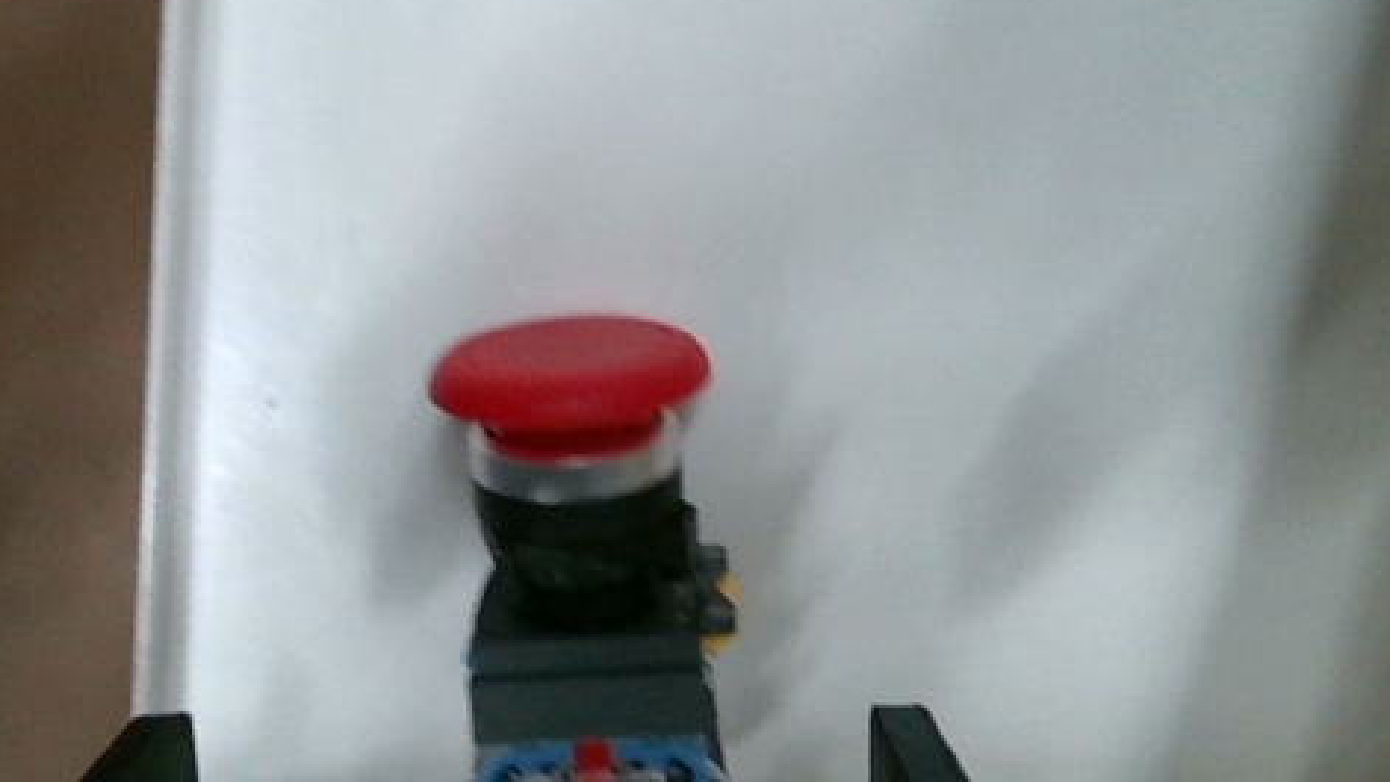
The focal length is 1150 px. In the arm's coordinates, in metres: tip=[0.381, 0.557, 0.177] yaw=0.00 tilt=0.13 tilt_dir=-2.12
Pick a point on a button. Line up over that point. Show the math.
Button: pixel (579, 547)
Spot straight below the gripper: (581, 503)
Gap right in the picture ~ 0.000 m
Gap up in the picture ~ -0.010 m
Picture right, in the arm's axes = (cos(yaw), sin(yaw)) = (cos(0.00), sin(0.00)) = (1.000, 0.000)
Picture up, in the arm's axes = (-sin(yaw), cos(yaw)) = (0.000, 1.000)
Move = gap right * picture right + gap up * picture up = 0.000 * (1.000, 0.000) + (-0.010) * (0.000, 1.000) = (0.000, -0.010) m
Goal = tip + move = (0.381, 0.557) + (0.000, -0.010) = (0.381, 0.547) m
Length of the move = sqrt(0.000**2 + (-0.010)**2) = 0.010 m
Lined up before moving (within 0.02 m)? 0.010 < 0.02, so yes
